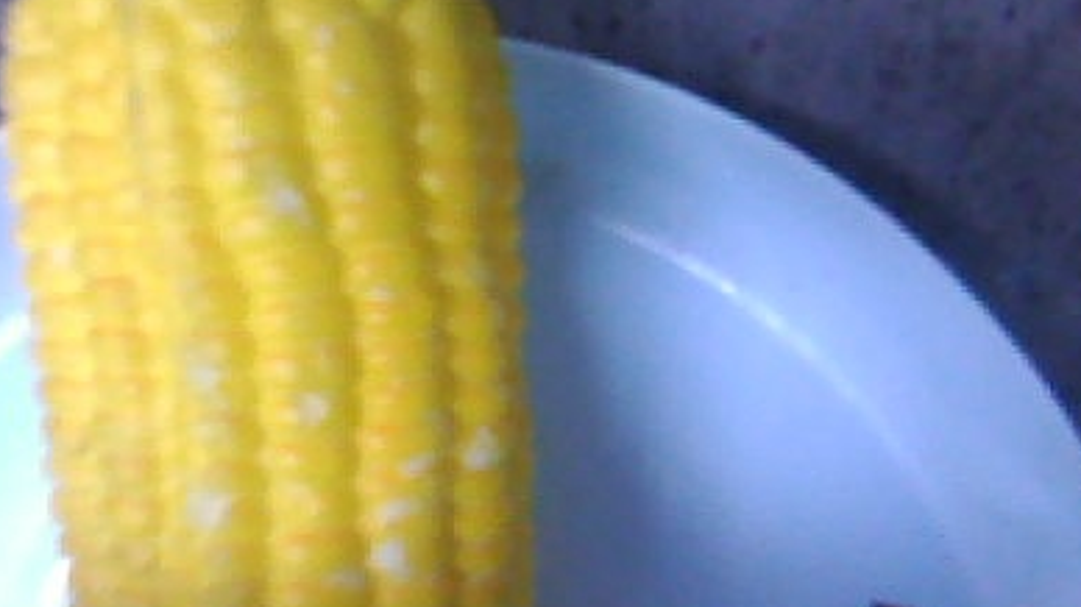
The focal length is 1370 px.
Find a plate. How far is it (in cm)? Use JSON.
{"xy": [795, 432], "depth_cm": 16.3}
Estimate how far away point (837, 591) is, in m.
0.163
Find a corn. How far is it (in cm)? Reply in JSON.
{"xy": [257, 84], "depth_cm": 11.8}
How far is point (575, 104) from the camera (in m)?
0.157
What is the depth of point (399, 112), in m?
0.122
